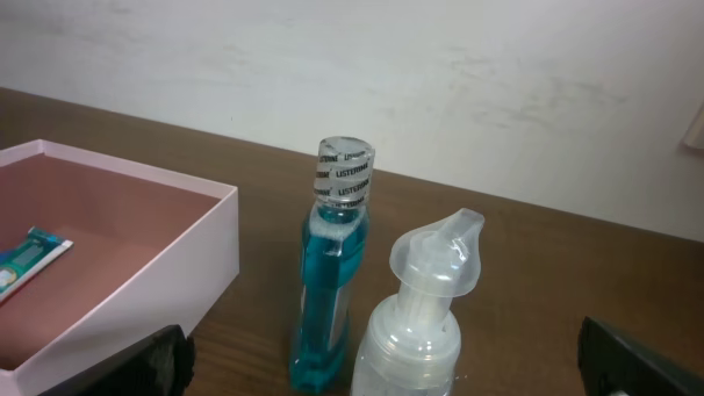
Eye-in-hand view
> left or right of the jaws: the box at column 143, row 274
left
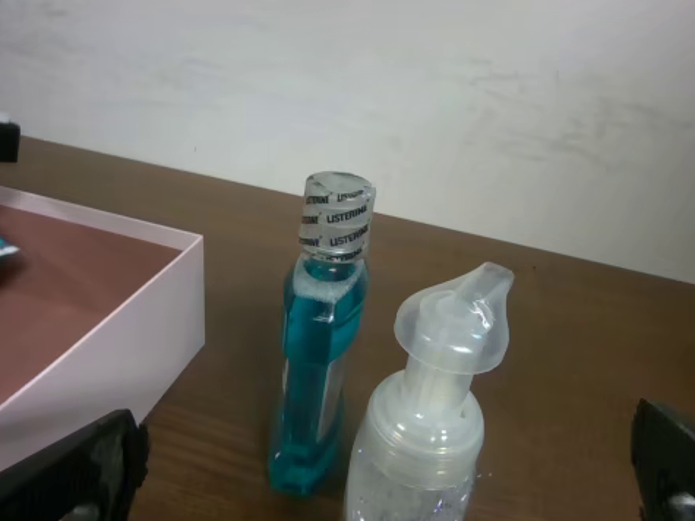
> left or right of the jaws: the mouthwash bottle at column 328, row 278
left
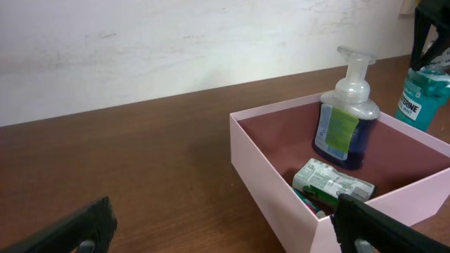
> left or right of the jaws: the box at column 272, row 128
right
